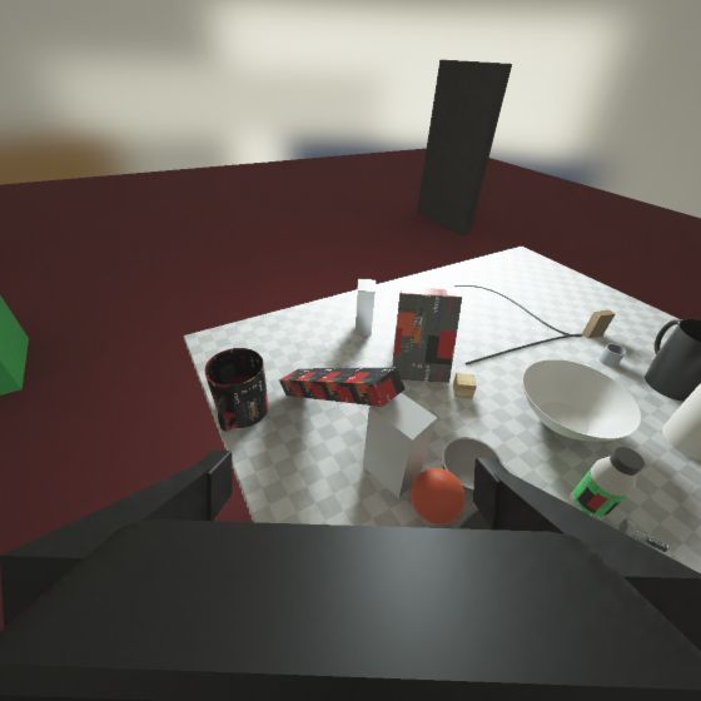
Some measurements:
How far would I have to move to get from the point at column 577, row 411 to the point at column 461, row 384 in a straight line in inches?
approx. 8.0in
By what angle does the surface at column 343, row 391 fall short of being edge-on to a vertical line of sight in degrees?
approx. 0°
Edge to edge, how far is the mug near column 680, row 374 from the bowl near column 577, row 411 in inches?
approx. 5.3in
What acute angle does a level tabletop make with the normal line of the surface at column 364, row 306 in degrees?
approx. 0°
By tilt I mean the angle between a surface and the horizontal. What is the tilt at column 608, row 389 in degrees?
approx. 59°
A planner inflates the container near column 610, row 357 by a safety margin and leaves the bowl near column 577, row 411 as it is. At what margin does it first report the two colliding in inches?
approx. 5.2in
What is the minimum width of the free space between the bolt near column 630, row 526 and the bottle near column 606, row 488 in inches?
approx. 0.7in
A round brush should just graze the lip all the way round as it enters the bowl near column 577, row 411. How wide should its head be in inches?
approx. 6.6in
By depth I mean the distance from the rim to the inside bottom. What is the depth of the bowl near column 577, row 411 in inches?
approx. 2.3in
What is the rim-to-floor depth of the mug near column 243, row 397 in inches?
approx. 3.6in
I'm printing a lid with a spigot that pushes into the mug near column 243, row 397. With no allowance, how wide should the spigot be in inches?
approx. 3.2in
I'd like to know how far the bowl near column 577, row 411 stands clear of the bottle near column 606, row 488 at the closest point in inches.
approx. 1.9in
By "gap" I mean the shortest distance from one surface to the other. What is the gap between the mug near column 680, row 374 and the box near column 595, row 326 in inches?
approx. 3.1in
